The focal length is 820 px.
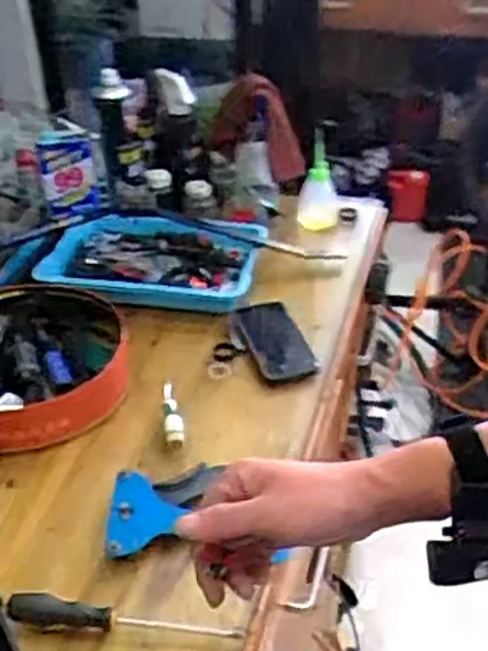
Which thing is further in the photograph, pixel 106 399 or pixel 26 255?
pixel 26 255

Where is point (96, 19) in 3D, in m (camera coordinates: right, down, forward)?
(-0.257, -0.534, 1.500)

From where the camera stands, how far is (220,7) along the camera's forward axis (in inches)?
60.74

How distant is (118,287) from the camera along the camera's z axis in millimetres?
1252

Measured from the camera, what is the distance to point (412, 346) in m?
2.210

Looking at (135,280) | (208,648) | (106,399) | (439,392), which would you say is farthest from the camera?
(439,392)

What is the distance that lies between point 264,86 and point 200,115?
5.18 inches

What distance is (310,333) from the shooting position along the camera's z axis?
4.100 ft

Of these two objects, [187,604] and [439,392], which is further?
[439,392]

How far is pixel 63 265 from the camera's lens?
133.4 centimetres

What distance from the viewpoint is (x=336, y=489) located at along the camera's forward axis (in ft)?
1.632

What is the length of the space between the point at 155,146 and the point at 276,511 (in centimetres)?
106.6

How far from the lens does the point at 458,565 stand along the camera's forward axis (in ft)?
1.690

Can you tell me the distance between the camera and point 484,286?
262.0cm

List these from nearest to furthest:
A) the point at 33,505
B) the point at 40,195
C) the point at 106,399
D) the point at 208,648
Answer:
1. the point at 208,648
2. the point at 33,505
3. the point at 106,399
4. the point at 40,195

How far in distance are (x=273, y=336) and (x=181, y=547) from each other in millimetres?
465

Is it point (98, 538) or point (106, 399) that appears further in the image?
point (106, 399)

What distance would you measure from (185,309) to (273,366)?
0.170 meters

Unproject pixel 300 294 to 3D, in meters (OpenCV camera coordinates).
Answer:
(0.090, -0.048, 1.305)

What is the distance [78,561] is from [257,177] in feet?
2.945

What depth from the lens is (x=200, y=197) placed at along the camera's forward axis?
150.1 cm

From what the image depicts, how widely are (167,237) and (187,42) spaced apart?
0.459m

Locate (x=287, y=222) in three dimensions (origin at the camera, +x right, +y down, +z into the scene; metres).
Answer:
(0.076, -0.177, 1.439)
